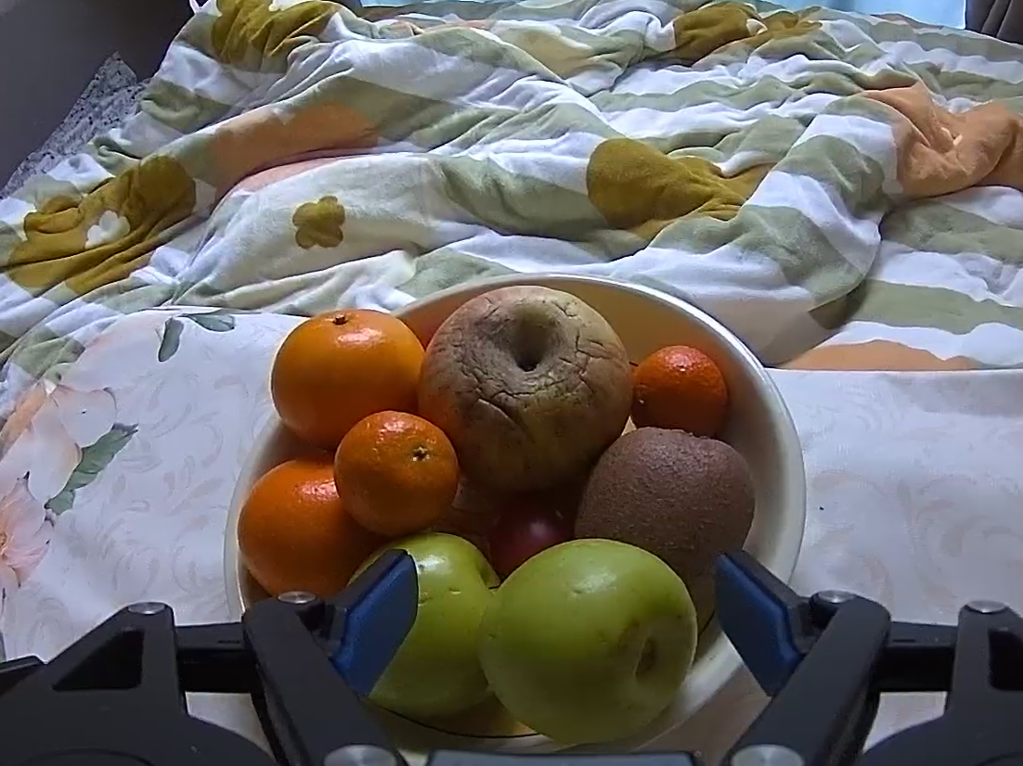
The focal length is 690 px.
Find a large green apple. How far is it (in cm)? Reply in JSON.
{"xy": [589, 639], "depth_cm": 13.9}
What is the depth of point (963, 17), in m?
1.023
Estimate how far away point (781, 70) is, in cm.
77.8
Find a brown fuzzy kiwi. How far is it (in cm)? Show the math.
Location: (666, 488)
Edge pixels: (595, 465), (747, 531)
Size in the image = √((747 − 595)² + (531 − 465)²) = 166 px
Real size ≈ 4.8 cm
Distance = focal length × real size / size in the image = 690 × 4.8 / 166 = 20.0 cm
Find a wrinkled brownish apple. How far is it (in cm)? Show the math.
Location: (526, 385)
Edge pixels: (489, 291), (562, 487)
Size in the image = √((562 − 489)² + (487 − 291)²) = 209 px
Real size ≈ 6.7 cm
Distance = focal length × real size / size in the image = 690 × 6.7 / 209 = 22.1 cm
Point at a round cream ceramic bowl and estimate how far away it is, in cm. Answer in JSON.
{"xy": [774, 422], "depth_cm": 21.0}
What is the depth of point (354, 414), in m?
0.219
